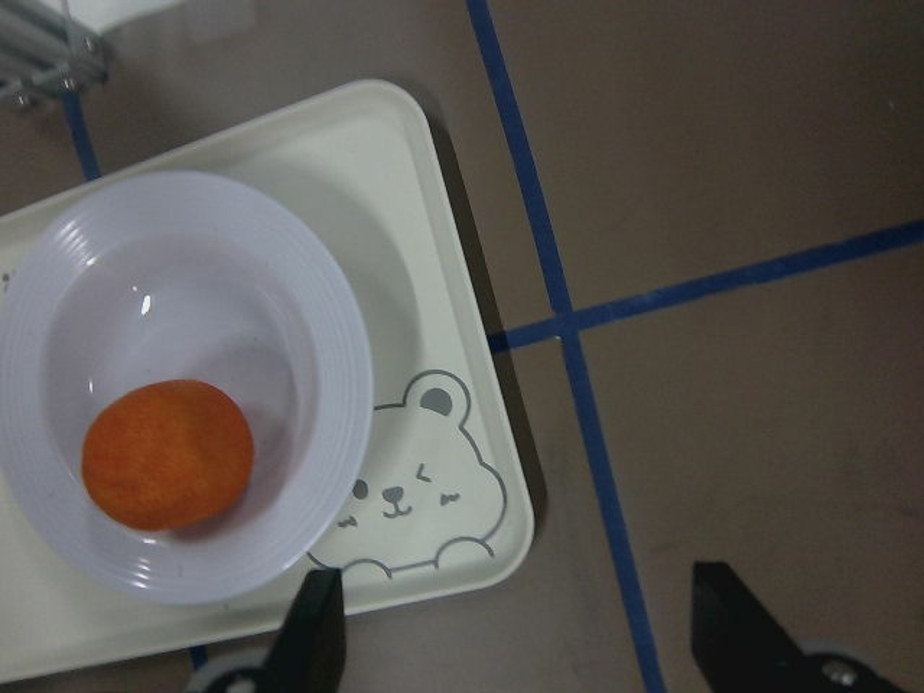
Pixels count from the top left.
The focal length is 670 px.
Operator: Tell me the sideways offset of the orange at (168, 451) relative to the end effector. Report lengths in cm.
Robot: Something like 15.1 cm left.
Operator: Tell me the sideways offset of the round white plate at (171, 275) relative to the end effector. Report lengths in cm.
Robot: Something like 16.9 cm left.
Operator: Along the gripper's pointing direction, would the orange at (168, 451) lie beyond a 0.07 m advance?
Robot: Yes
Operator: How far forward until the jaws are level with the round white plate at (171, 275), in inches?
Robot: 8.1 in.
